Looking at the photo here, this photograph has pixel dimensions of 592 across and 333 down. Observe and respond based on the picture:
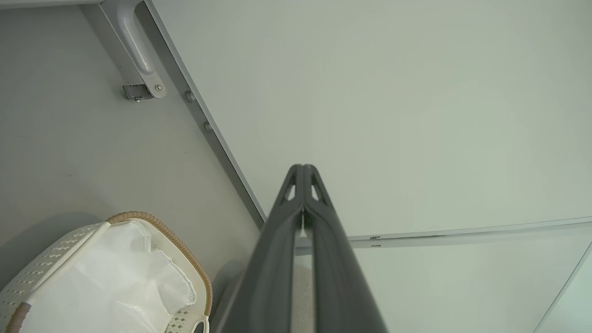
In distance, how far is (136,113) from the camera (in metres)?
0.544

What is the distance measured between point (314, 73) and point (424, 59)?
25.4 centimetres

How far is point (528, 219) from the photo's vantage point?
70.2cm

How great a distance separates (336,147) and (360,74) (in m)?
0.222

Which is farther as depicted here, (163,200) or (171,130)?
(171,130)

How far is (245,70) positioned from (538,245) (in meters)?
1.161

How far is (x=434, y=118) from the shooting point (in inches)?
22.71

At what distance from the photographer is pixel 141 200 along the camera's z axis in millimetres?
521

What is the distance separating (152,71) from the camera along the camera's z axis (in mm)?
507

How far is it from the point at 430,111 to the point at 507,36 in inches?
8.19

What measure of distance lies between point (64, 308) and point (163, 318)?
196 millimetres

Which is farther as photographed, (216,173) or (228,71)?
(216,173)

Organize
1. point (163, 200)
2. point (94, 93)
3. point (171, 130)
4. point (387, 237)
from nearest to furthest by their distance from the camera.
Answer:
point (94, 93) → point (163, 200) → point (171, 130) → point (387, 237)

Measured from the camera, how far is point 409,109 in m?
0.578

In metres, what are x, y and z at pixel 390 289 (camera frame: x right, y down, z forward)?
(0.457, 0.646, 1.084)

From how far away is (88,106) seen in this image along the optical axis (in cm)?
44.3

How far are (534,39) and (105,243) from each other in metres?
0.909

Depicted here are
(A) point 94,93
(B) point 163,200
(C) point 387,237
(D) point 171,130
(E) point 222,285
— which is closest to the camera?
(A) point 94,93

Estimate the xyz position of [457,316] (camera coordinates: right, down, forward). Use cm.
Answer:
(85.1, 84.4, 113.8)

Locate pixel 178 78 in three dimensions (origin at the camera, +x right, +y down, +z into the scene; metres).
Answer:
(-0.371, -0.249, 0.694)

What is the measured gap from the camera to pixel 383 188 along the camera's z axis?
2.445ft

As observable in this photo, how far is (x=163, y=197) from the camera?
1.907ft

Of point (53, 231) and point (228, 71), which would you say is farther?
point (228, 71)
